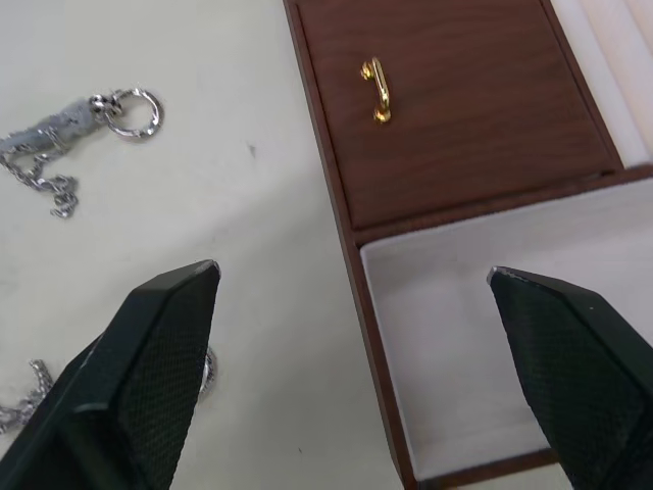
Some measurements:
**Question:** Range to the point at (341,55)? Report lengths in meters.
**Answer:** About 0.124 m

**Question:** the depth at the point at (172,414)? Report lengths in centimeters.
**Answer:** About 7.2 cm

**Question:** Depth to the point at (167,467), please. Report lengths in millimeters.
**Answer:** About 70 mm

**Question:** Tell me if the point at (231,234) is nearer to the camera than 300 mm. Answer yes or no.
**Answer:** Yes

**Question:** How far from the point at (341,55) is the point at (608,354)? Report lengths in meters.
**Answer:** About 0.106 m

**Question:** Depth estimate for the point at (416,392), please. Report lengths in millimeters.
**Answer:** About 127 mm

